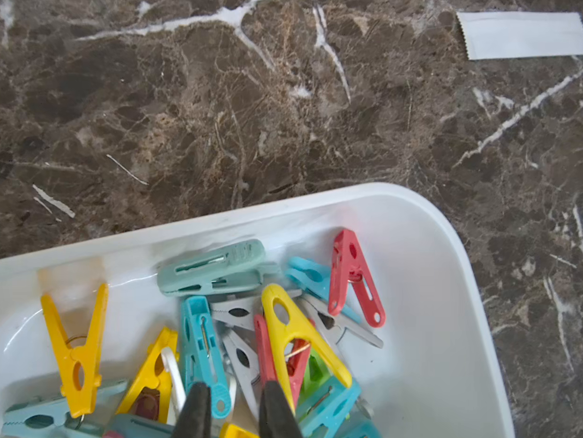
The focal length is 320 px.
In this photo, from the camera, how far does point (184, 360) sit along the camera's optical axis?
6.02 inches

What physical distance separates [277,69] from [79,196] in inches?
5.90

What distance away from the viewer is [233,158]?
199mm

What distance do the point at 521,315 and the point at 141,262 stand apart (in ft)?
0.94

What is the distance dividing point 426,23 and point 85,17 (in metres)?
0.26

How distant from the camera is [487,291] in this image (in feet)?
0.89

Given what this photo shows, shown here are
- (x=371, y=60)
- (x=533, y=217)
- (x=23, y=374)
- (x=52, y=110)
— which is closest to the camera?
(x=23, y=374)

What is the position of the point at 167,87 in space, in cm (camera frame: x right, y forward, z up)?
(-7.8, 18.7, 7.7)

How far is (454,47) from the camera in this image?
0.29 m

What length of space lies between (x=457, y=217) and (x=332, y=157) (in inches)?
4.37

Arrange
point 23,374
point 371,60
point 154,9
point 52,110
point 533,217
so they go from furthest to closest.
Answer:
point 533,217
point 371,60
point 154,9
point 52,110
point 23,374

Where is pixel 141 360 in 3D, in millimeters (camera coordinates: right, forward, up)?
(-81, 159, -71)

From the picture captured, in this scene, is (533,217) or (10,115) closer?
(10,115)

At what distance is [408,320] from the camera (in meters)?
0.21

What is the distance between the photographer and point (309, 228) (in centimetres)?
20.1

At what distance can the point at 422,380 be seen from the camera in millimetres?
207

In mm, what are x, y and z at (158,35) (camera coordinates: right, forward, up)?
(-85, 189, 109)

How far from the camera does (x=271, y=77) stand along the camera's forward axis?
21.9 centimetres

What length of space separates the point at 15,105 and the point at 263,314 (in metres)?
0.17

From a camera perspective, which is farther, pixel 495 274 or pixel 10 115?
pixel 495 274

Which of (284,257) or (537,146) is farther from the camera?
(537,146)

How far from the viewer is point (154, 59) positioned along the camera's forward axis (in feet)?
0.61

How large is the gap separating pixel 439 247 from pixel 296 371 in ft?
0.31
